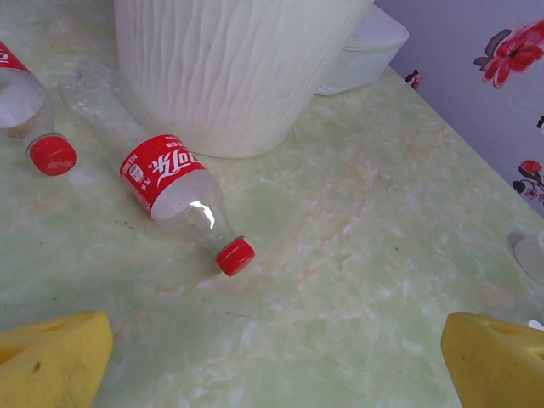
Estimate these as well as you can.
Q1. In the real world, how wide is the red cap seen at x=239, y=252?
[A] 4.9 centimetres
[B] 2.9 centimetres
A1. [B]

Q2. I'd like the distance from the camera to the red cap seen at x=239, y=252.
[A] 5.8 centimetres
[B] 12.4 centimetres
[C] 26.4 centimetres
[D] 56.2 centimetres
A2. [C]

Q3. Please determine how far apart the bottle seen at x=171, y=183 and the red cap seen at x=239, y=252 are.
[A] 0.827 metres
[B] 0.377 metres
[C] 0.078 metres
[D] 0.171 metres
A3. [C]

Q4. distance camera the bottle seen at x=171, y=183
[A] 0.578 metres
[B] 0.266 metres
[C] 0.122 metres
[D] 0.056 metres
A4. [B]

